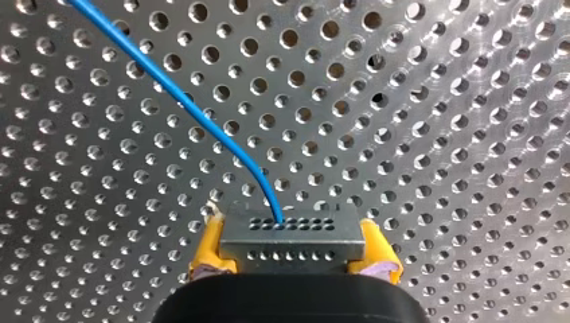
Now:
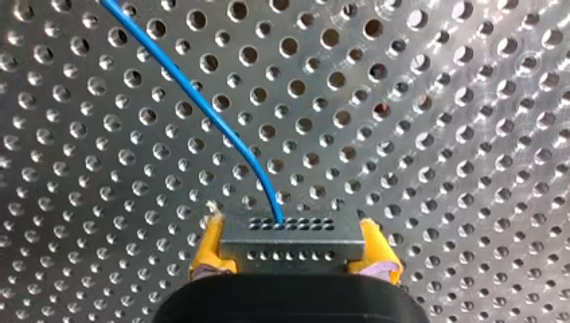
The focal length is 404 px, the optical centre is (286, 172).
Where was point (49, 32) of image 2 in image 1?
[52, 25]
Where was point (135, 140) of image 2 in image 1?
[137, 130]
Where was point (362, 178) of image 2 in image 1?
[359, 165]
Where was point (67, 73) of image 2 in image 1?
[70, 65]
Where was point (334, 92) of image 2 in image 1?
[333, 82]
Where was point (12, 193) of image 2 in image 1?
[15, 182]
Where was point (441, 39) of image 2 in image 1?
[438, 31]
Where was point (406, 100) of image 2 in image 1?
[403, 90]
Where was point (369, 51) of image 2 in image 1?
[367, 43]
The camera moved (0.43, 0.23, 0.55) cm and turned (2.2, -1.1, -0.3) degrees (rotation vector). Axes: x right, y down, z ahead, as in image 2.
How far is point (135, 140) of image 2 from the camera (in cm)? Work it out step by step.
Match in image 1: (137, 130)
Lens distortion: small
With the camera's turn undone = (137, 130) rotated by (-2.2, 1.1, 0.3) degrees = (146, 145)
Shift in x = 146 − 135 = 11 px
Pixels from centre = 146 − 286 = -140 px
Depth = (focal length × move right − pixels from centre × move ahead) / shift = (404 × 0.43 − (-140) × 0.55) / 11 = (173.72 − (-77)) / 11 = 250.72 / 11 = 22.8 cm
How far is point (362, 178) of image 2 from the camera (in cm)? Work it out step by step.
Match in image 1: (359, 165)
Lens distortion: small
With the camera's turn undone = (359, 165) rotated by (-2.2, 1.1, 0.3) degrees = (367, 181)
Shift in x = 367 − 362 = 5 px, too small to triangulate
Depth by eye ≈ 22.4 cm
